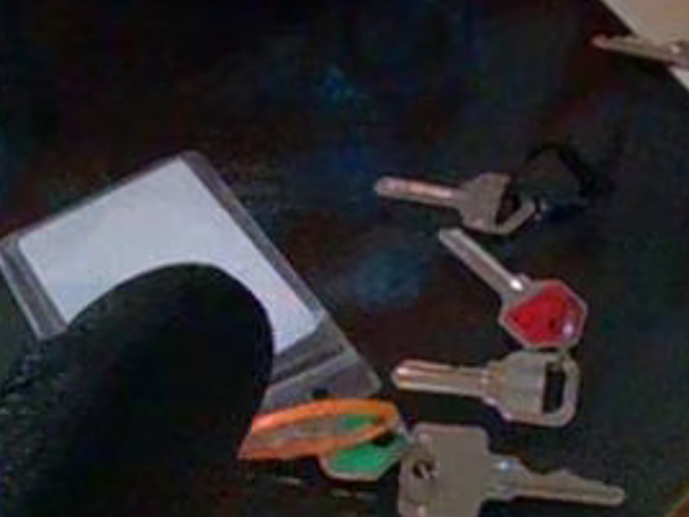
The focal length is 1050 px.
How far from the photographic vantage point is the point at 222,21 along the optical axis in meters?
0.368

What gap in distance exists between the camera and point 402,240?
0.302 meters

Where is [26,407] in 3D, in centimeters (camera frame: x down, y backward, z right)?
(1.0, -7.3, -2.1)

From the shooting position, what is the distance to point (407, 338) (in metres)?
0.282

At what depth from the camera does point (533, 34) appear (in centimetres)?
34.7

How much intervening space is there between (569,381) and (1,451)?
20.9 centimetres

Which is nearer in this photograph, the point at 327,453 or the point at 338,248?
the point at 327,453

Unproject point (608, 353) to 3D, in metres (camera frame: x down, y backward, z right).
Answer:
(0.026, -0.274, 0.070)

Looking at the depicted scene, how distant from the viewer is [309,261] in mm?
301

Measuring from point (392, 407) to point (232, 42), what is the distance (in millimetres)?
164

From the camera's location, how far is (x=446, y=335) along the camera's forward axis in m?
0.281

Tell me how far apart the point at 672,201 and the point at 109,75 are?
0.187m

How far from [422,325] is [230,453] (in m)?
0.189

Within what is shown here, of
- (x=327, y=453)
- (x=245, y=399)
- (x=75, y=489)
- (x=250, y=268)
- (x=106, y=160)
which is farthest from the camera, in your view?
(x=106, y=160)

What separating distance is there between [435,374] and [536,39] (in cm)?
13.4

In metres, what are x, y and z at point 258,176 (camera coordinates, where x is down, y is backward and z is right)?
(-0.024, -0.323, -0.025)

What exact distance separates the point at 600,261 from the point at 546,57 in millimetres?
83

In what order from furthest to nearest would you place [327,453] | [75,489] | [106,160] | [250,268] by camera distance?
[106,160], [250,268], [327,453], [75,489]

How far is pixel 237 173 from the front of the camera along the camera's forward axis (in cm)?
32.5

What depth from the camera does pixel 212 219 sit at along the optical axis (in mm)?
308

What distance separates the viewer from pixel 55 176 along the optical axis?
335mm

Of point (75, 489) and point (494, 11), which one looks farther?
point (494, 11)

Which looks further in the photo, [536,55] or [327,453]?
[536,55]
